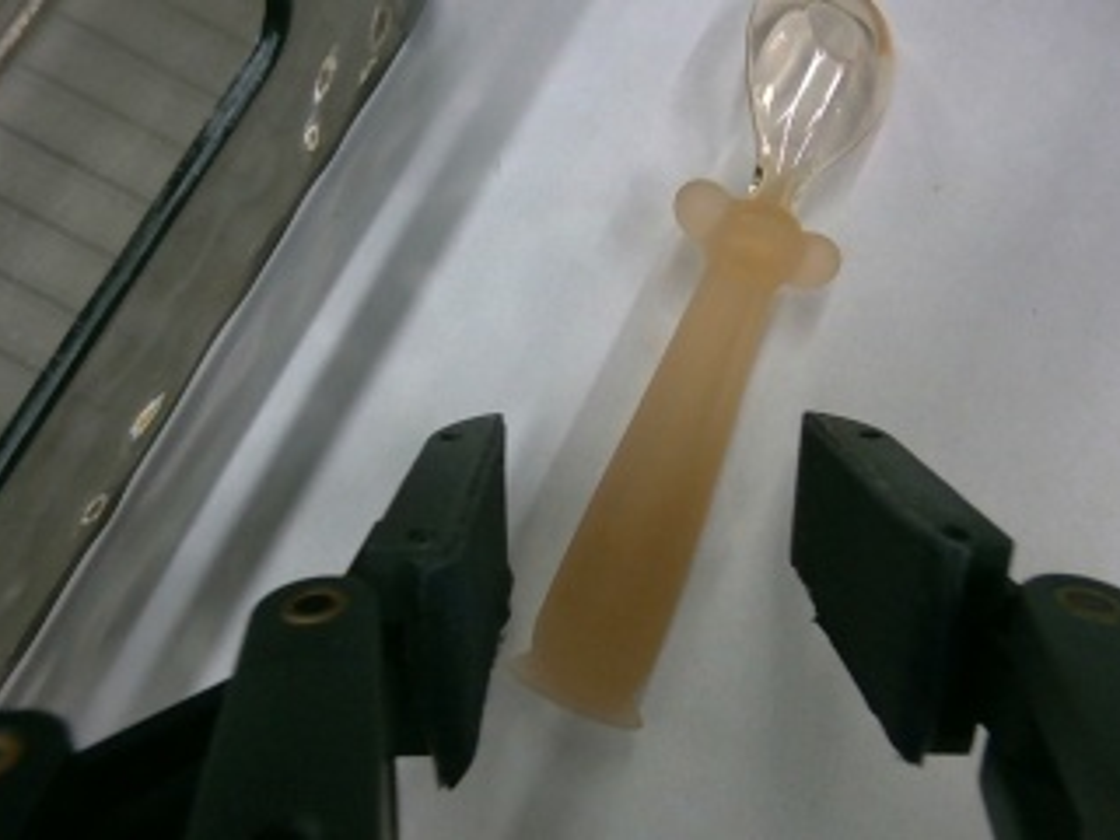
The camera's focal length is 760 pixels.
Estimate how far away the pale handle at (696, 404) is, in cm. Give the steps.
Physical span ≈ 7.9 cm
Edges: (588, 712), (767, 204)
Span in pixels = √((767 − 588)² + (712 − 204)²) = 539 px
Depth = focal length × physical span / span in pixels = 760 × 7.9 / 539 = 11.1 cm
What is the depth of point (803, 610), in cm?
12.2
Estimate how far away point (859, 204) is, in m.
0.13
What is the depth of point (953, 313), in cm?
13.0
